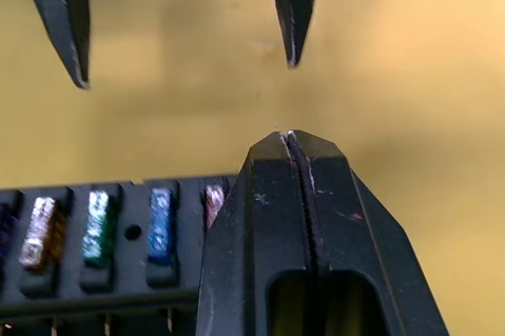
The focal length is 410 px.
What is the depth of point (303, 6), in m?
0.144
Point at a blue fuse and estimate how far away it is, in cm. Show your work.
Pixel: (160, 241)
Edge pixels: (160, 263), (163, 187)
Apparent size = √((163 − 160)² + (263 − 187)²) = 76 px
Actual size ≈ 2.1 cm
Depth = focal length × actual size / apparent size = 410 × 2.1 / 76 = 11.3 cm
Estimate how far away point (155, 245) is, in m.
0.111
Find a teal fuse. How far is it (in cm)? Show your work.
Pixel: (99, 236)
Edge pixels: (97, 267), (101, 191)
Apparent size = √((101 − 97)² + (267 − 191)²) = 76 px
Actual size ≈ 2.1 cm
Depth = focal length × actual size / apparent size = 410 × 2.1 / 76 = 11.3 cm
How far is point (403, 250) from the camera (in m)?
0.064
